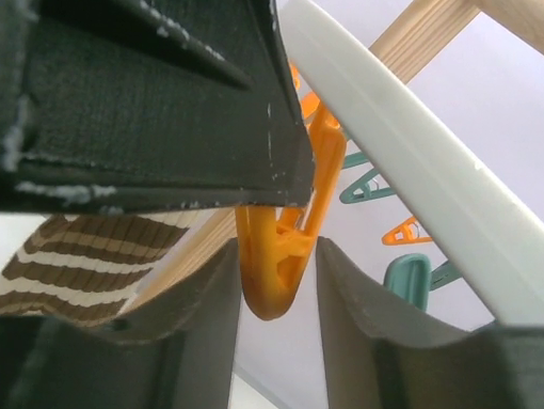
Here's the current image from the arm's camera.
### am i right that the spot at pixel (428, 343) is further from camera than the spot at pixel (518, 176)
Reply YES or NO.
NO

### Which is closer to the camera if you compare the spot at pixel (205, 352) and the spot at pixel (191, 150)? Reply in plain English.
That would be the spot at pixel (191, 150).

### Is the spot at pixel (211, 173) less than 18 cm away from where the picture was taken? Reply YES or NO.
YES

### Tell me the distance between the camera and the spot at pixel (333, 33). Give it in cm. Reply in plain English.
About 10.9 cm.

### Tell me how far into the scene the spot at pixel (232, 186) sits, measured from the camera. Give it in cm. Reply in plain English.
The camera is 8.1 cm from the spot at pixel (232, 186).

